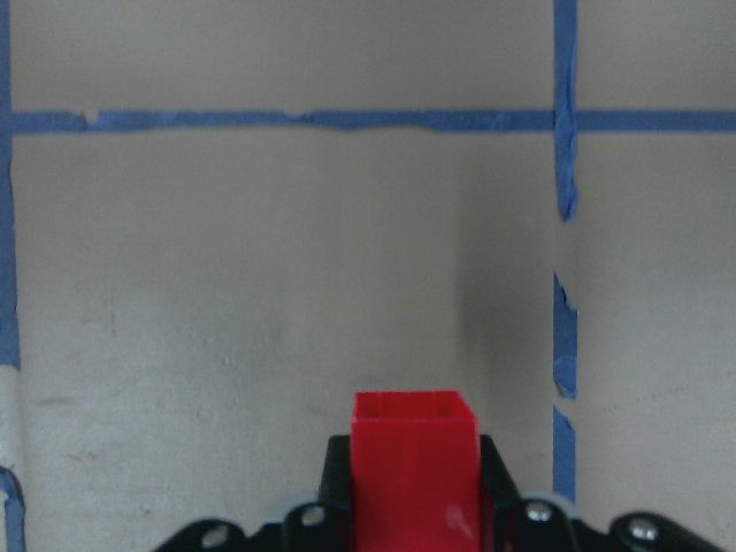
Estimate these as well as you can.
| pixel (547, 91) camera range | 22.4 centimeters |
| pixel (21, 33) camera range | 22.0 centimeters |
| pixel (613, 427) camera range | 23.3 centimeters |
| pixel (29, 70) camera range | 22.1 centimeters |
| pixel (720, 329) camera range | 23.1 centimeters |
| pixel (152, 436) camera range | 23.0 centimeters |
